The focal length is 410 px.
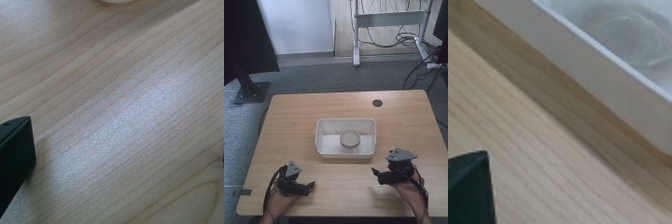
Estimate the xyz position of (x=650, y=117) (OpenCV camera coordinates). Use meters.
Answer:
(0.040, 0.002, 0.176)

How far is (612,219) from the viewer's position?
7.03 inches

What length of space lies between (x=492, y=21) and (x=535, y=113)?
0.08 metres

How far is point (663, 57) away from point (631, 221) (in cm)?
8.7

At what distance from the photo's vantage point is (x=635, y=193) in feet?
0.61

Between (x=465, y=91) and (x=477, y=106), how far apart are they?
0.045ft

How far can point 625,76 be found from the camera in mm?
170

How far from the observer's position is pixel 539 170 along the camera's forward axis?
7.87 inches

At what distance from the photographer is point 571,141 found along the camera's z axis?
20.9 cm

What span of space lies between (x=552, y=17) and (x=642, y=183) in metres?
0.09

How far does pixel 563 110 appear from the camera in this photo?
0.22 meters

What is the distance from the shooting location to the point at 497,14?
0.835 feet

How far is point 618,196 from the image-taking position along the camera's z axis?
0.19 meters

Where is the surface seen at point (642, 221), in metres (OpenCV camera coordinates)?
(0.037, 0.049, 0.176)

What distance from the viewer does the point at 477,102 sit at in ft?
0.76

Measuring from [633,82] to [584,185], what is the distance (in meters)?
0.06

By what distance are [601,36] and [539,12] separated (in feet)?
0.10

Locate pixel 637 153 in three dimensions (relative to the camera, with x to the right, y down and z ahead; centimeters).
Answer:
(3.9, 2.0, 20.0)
